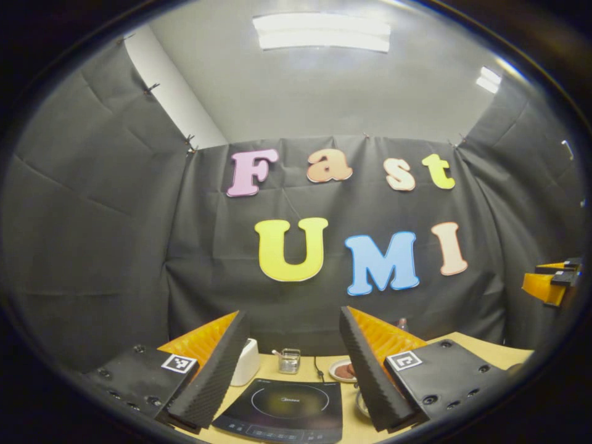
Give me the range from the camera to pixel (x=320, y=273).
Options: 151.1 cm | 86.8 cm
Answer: 86.8 cm
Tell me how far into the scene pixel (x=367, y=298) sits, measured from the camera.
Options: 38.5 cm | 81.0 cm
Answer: 81.0 cm
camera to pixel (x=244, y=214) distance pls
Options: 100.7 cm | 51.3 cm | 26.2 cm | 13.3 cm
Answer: 100.7 cm
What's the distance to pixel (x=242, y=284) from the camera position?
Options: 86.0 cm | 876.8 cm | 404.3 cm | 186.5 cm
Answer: 86.0 cm
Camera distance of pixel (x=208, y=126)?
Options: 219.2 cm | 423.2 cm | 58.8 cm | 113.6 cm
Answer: 219.2 cm
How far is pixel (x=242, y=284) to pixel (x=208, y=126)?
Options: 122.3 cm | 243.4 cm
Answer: 243.4 cm
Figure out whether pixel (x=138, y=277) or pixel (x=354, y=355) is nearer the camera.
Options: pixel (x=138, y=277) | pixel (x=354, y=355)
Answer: pixel (x=354, y=355)
